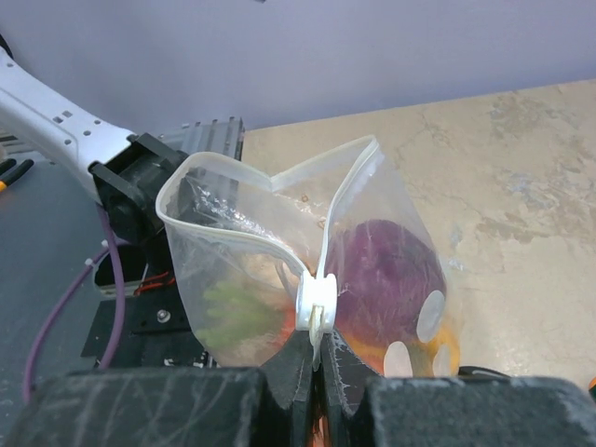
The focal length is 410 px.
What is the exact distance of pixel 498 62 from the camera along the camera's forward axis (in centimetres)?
61.4

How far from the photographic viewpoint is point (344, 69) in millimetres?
625

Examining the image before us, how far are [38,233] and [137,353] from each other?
0.272 metres

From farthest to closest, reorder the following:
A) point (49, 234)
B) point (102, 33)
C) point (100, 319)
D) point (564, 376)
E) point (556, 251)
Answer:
point (102, 33), point (49, 234), point (100, 319), point (556, 251), point (564, 376)

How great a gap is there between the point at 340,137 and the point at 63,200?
413mm

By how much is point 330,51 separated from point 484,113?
0.820 feet

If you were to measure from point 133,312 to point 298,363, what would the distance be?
38.4cm

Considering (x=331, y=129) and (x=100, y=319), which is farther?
(x=331, y=129)

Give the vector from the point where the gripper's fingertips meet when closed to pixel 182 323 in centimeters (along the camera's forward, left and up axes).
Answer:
(26.7, 12.2, -6.3)

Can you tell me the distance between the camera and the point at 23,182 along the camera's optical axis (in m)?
0.658

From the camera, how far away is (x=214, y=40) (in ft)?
1.959

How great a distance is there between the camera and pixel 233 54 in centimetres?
61.1

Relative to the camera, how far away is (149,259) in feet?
1.444

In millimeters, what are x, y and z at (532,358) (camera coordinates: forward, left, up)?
(332, -202, -116)

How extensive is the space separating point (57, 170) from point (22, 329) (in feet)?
1.000

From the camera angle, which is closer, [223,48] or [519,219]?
[519,219]

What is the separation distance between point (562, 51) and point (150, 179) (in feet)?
2.074

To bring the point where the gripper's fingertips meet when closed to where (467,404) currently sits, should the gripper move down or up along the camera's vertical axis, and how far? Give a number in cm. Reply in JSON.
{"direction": "up", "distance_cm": 2.4}

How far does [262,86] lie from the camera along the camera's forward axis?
64.5 centimetres

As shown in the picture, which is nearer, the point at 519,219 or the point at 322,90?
the point at 519,219

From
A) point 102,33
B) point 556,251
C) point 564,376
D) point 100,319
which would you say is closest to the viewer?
point 564,376

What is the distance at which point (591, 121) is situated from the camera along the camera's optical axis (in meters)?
0.537

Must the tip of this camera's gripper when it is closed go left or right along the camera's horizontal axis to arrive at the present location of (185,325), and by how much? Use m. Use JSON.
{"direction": "left", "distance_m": 0.118}

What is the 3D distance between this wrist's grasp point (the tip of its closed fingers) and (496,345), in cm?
27.1

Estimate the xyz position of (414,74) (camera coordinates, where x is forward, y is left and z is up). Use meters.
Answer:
(0.628, -0.185, 0.234)

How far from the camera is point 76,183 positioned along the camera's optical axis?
62.5cm

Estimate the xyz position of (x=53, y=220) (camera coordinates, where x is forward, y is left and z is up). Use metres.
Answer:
(0.574, 0.335, 0.004)
